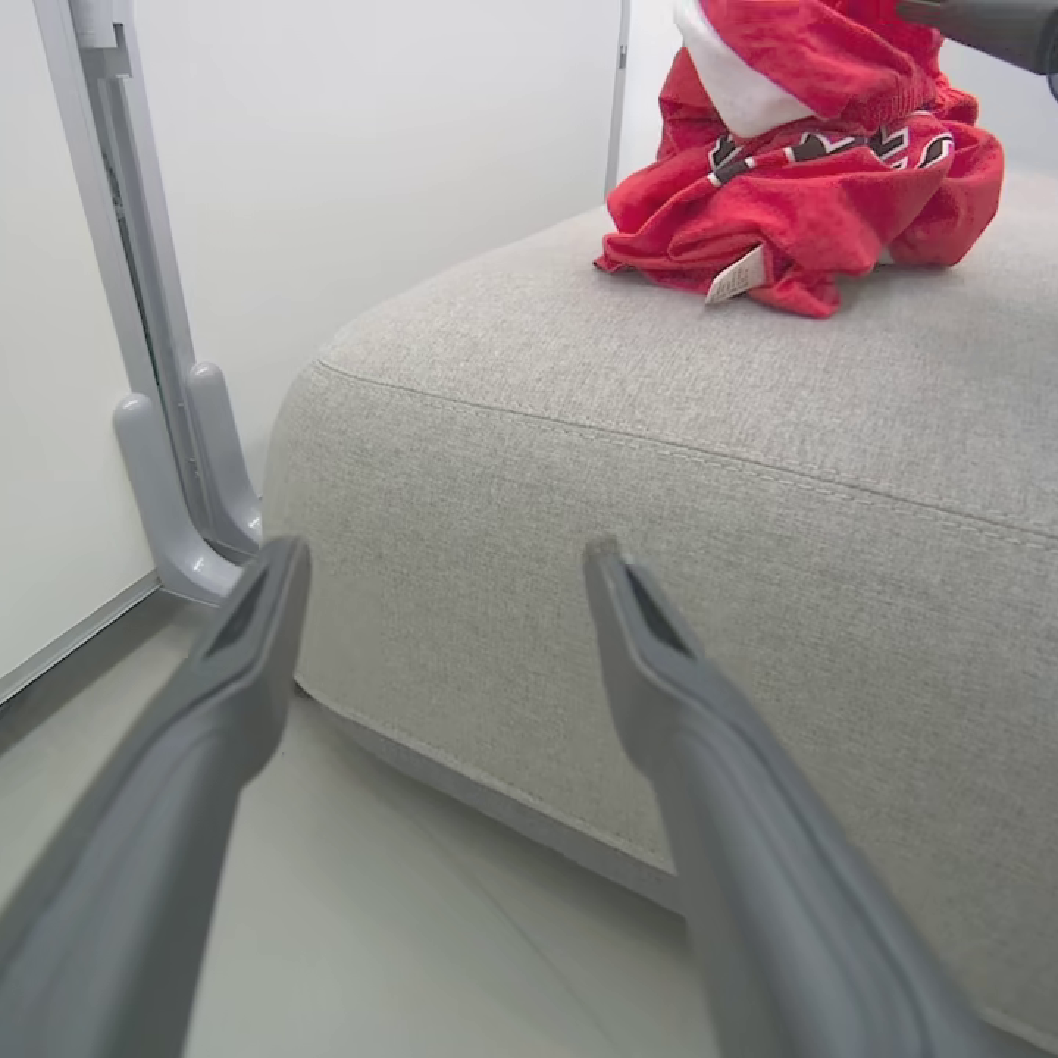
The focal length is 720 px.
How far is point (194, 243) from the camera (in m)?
0.614
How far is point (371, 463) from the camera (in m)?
0.368
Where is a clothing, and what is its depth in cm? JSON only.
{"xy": [853, 188], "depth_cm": 32.2}
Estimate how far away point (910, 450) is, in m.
0.268
